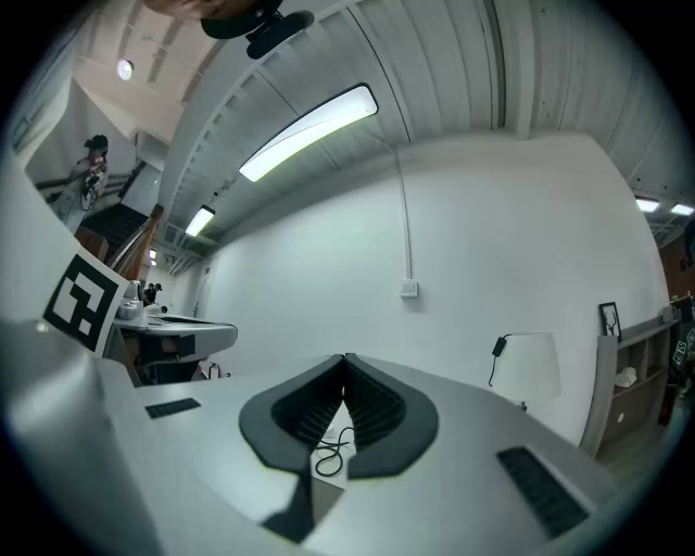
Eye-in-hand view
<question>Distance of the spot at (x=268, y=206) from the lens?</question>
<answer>roughly 6.6 feet</answer>
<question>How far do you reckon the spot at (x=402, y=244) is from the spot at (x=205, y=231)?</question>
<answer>roughly 12.4 feet</answer>
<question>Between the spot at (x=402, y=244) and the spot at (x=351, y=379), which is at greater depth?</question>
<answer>the spot at (x=402, y=244)</answer>
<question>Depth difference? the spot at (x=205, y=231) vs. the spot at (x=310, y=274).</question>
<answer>roughly 4.9 feet</answer>
